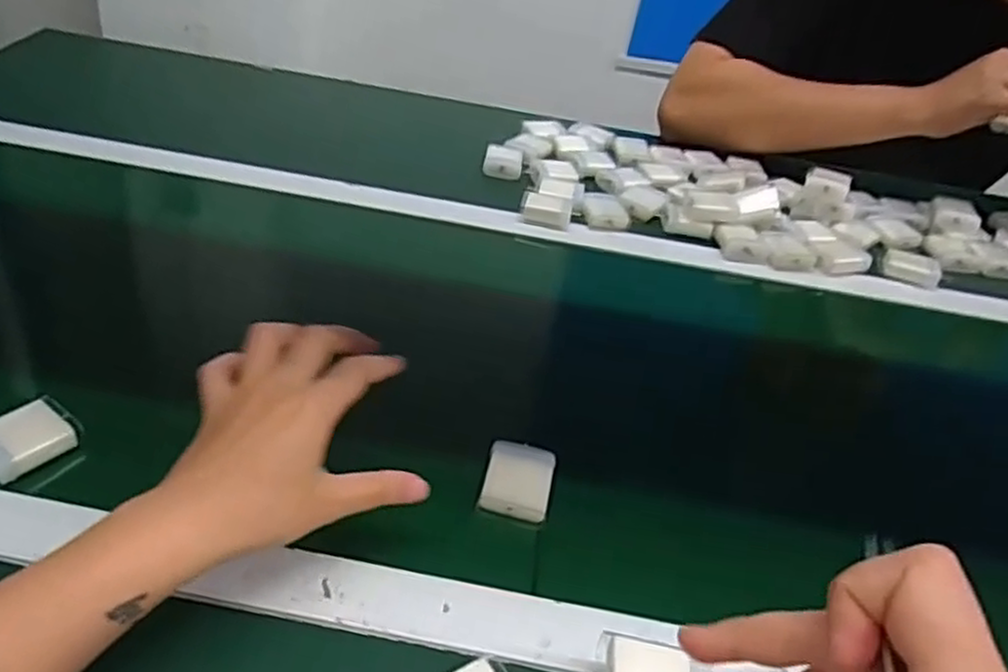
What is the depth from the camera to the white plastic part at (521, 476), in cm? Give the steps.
Edges: (528, 445), (509, 517)
True size parallel to the image plane ≈ 4.7 cm
Size in the image = √((528 - 509)² + (517 - 445)²) = 74 px
Focal length ≈ 740 px
Distance = focal length × true size / size in the image = 740 × 4.7 / 74 = 47.0 cm
